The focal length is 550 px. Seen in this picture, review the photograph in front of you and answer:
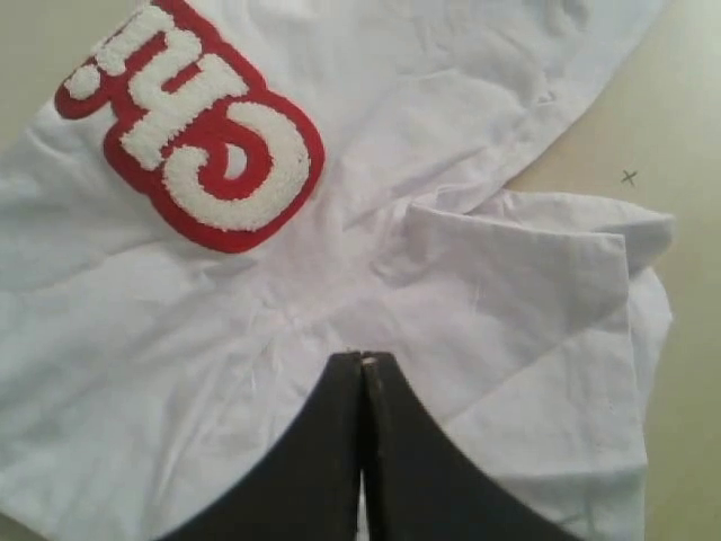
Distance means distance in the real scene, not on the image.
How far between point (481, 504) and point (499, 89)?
0.252 meters

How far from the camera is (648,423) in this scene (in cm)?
25.8

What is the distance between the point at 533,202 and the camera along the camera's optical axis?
26.8cm

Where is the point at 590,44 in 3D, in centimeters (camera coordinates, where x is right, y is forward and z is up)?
(12.6, 30.3, 10.9)

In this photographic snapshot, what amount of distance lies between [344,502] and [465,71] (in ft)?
0.838

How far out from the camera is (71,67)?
13.57 inches

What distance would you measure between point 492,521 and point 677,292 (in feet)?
0.845

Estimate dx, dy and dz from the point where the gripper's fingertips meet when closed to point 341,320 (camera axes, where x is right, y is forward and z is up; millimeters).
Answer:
(-9, 117, 0)

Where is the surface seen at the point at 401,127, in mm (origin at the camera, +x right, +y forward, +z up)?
(21, 268, 57)

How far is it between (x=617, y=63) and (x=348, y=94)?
14.8cm

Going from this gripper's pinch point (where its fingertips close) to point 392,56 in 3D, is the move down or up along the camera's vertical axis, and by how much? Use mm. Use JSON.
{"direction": "up", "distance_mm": 128}

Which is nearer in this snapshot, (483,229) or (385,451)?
(385,451)

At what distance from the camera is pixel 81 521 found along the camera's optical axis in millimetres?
249

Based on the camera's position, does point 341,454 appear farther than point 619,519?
No

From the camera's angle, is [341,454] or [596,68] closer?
[341,454]

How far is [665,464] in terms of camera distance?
9.95 inches

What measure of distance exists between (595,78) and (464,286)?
0.137 m

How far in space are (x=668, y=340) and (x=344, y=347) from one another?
160 mm

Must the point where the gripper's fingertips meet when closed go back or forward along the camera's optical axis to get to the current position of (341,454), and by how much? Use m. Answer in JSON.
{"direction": "back", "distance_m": 0.042}

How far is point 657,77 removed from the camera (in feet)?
0.993

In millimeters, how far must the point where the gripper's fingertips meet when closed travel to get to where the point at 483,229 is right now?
148

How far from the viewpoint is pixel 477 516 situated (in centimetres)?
6.3

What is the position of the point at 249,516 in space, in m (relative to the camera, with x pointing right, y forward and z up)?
(-0.012, 0.062, -0.030)

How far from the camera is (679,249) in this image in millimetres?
279

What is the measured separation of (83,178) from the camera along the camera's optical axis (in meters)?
0.318
